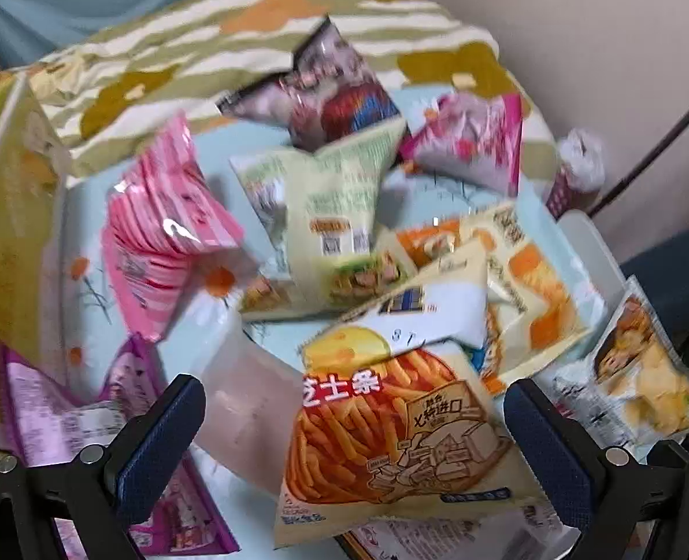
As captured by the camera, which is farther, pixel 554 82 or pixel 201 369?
pixel 554 82

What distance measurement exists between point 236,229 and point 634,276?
517 millimetres

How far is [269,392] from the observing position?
0.172 meters

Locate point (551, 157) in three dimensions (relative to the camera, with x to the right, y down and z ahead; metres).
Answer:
(0.393, -0.235, 0.567)

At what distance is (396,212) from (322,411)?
174 mm

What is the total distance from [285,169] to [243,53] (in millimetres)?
650

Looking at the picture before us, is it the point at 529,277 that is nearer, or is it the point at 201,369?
the point at 529,277

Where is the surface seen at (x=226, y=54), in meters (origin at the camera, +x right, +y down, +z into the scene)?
(-0.257, -0.482, 0.622)

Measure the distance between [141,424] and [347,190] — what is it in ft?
0.449

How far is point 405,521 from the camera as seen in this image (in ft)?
0.397

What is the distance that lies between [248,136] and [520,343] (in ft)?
0.899

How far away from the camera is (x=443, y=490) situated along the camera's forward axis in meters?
0.104

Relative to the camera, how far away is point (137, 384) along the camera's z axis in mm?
167

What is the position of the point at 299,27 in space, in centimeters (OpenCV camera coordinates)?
(-11.2, -60.1, 69.0)

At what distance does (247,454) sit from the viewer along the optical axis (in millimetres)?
159

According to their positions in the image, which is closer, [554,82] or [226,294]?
[226,294]

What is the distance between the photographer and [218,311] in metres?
0.224

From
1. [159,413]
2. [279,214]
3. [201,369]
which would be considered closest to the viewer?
[159,413]

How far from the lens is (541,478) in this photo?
0.241 ft

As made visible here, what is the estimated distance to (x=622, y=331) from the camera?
162 mm

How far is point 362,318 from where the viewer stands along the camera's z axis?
148 millimetres

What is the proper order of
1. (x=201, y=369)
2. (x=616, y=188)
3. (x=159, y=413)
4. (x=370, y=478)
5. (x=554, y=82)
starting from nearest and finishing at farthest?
(x=159, y=413), (x=370, y=478), (x=201, y=369), (x=616, y=188), (x=554, y=82)

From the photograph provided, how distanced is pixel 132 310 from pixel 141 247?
48mm
